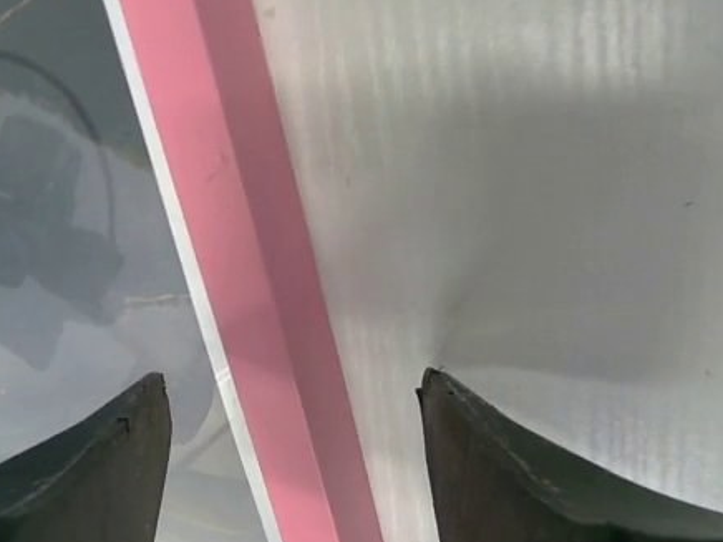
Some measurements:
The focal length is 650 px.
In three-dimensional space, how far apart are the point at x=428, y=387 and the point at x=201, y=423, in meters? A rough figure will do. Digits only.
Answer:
0.08
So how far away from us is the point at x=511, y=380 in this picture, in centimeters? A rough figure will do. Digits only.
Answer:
15
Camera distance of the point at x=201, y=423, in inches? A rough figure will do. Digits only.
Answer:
8
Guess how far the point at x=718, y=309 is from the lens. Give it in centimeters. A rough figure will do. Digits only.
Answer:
13
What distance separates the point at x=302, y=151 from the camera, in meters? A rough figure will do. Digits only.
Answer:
0.15
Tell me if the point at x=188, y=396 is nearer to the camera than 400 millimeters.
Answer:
Yes
